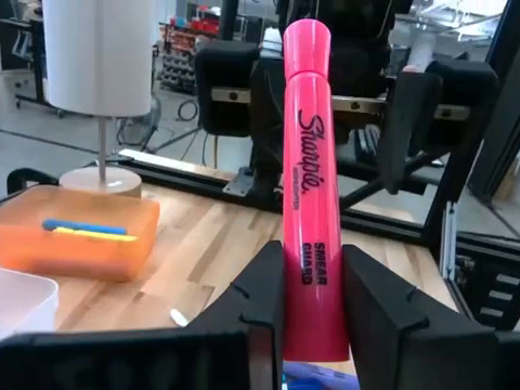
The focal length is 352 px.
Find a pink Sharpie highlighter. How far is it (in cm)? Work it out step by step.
Pixel: (310, 163)
Edges: (284, 191), (337, 190)
Span in pixels = √((337 − 284)² + (191 − 190)²) = 53 px
Physical span ≈ 1.5 cm
Depth = focal length × physical span / span in pixels = 352 × 1.5 / 53 = 10.0 cm
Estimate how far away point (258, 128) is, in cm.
21.9
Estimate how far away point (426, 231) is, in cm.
71.1
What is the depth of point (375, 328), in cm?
7.7
